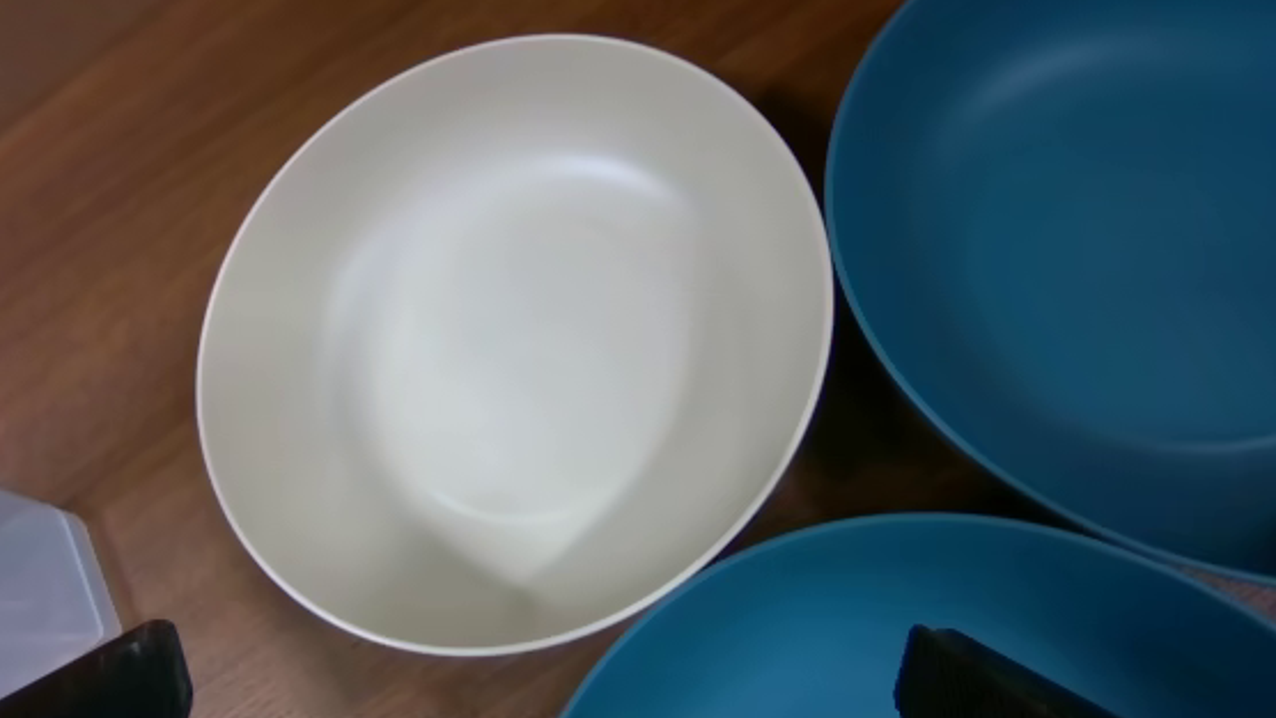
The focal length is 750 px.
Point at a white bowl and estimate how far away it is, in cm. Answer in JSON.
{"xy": [519, 313], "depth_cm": 27.7}
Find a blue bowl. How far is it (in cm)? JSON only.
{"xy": [1066, 170], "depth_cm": 24.4}
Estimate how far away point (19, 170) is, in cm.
38.5
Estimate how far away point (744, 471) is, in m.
0.210
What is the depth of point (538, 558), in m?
0.245
